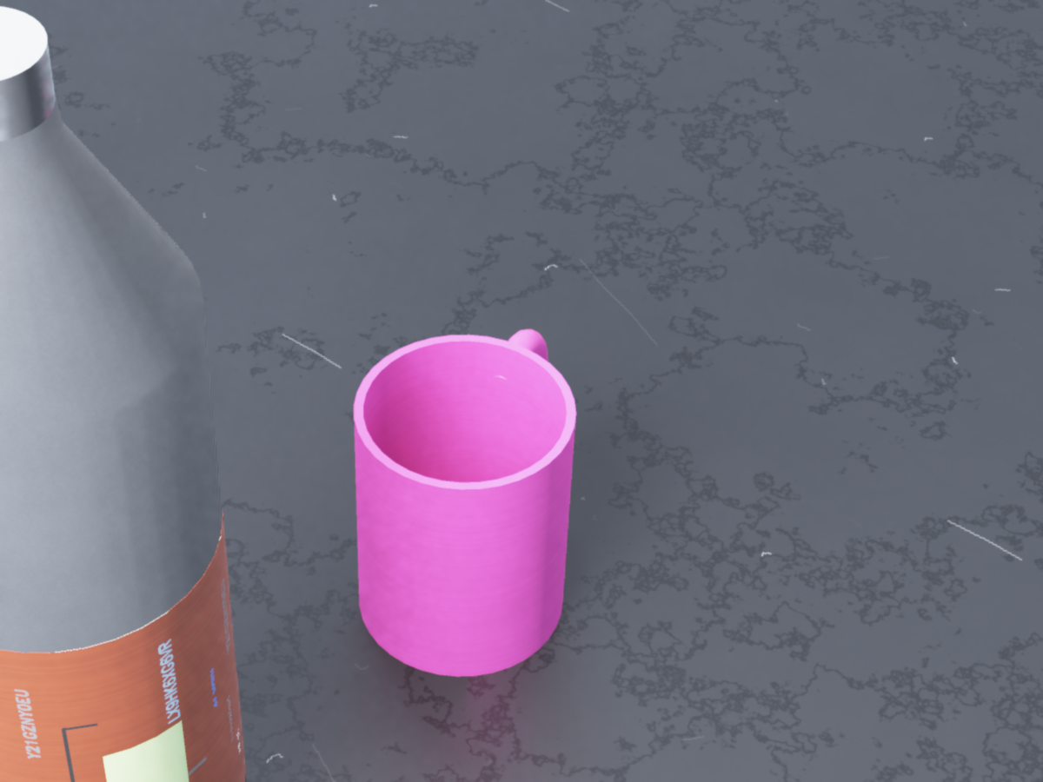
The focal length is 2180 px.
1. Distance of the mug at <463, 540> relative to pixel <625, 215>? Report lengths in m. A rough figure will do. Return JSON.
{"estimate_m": 0.27}
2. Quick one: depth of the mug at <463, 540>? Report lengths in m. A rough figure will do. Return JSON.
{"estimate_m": 0.70}
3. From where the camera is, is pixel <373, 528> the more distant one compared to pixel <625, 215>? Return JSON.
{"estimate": false}
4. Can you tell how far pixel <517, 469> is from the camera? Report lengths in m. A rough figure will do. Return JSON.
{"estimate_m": 0.77}
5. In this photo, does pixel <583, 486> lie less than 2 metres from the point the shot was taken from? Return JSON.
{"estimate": true}
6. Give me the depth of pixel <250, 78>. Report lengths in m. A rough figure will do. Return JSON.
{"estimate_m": 1.00}
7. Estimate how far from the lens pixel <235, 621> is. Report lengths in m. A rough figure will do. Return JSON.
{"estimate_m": 0.77}
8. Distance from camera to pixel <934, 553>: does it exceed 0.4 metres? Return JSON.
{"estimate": true}
